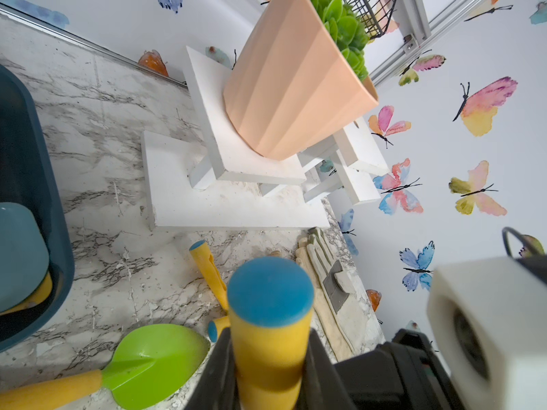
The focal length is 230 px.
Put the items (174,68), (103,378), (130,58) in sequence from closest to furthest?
(103,378) → (130,58) → (174,68)

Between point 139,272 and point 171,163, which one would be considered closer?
point 139,272

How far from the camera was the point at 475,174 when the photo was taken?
0.595 meters

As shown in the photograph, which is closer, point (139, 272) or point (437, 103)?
point (139, 272)

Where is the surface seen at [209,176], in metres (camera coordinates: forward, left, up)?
(0.354, 0.099, 0.041)

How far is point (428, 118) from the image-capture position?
0.654 m

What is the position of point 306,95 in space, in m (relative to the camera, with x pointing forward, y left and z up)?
(0.199, -0.028, 0.087)

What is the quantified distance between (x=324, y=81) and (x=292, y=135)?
5.9cm

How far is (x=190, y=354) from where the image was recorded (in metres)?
0.272

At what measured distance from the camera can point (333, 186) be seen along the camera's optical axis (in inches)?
22.54

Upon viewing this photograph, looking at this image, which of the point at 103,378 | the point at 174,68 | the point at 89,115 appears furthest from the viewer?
the point at 174,68

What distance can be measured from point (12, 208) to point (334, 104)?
299 millimetres

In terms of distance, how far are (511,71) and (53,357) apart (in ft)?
3.040

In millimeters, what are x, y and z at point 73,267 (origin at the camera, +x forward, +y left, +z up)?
(182, 165, -48)

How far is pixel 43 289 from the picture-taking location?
193 millimetres

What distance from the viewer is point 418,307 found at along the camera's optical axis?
0.684m

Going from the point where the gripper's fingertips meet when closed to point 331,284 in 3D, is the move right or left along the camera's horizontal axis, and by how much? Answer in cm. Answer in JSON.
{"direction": "right", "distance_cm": 13.7}

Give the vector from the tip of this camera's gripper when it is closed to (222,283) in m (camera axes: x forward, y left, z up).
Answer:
(0.238, 0.072, -0.055)

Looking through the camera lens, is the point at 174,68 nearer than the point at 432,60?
Yes

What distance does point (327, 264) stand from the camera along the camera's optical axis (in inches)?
22.12

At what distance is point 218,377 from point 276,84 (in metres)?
0.201

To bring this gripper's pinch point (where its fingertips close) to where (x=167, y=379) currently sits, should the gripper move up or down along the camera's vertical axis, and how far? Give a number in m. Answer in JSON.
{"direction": "down", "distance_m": 0.131}

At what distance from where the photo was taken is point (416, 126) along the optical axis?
67.1cm

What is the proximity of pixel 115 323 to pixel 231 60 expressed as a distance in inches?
19.96

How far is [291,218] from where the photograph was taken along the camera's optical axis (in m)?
0.537

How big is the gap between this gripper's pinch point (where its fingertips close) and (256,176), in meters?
0.181

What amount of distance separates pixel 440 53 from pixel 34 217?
884 mm
